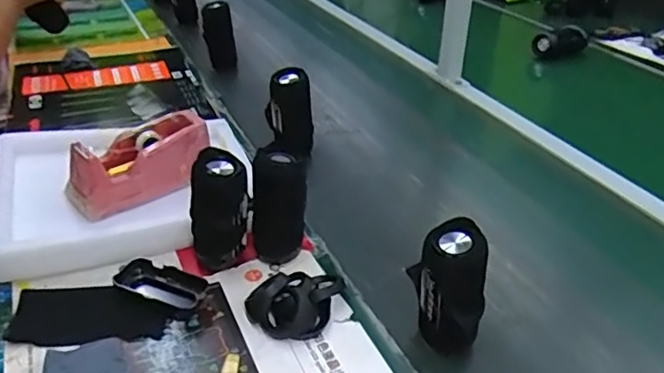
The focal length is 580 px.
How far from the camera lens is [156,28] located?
5.164 ft

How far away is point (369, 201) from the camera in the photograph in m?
1.33

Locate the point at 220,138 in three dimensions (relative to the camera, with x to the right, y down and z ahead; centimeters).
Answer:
(-18.6, -8.1, 97.3)

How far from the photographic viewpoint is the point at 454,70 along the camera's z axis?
1.32 metres

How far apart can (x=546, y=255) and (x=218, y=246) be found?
72.0 cm

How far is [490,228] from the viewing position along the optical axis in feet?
3.93

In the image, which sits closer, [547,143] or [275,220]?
[275,220]

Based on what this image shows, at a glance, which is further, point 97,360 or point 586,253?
point 586,253

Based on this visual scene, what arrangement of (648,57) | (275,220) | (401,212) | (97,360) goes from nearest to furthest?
(97,360)
(275,220)
(401,212)
(648,57)

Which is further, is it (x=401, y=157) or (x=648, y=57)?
(x=648, y=57)

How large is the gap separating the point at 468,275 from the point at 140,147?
48.9 cm

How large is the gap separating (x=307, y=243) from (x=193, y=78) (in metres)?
0.66

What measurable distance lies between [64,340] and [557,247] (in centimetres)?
89.7

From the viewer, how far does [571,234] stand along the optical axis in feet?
3.72

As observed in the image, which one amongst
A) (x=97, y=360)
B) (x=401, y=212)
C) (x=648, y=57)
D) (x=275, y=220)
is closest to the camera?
(x=97, y=360)

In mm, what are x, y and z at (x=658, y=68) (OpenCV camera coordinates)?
(852, -309, 1525)

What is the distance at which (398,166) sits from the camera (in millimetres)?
1371

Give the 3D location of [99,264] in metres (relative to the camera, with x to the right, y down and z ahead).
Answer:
(-0.297, 0.099, 0.746)

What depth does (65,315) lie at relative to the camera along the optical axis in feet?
2.21

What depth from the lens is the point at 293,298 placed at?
0.66 metres

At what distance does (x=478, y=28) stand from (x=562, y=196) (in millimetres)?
1029

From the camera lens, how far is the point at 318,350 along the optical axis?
0.64 metres

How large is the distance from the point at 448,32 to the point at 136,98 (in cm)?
68.7
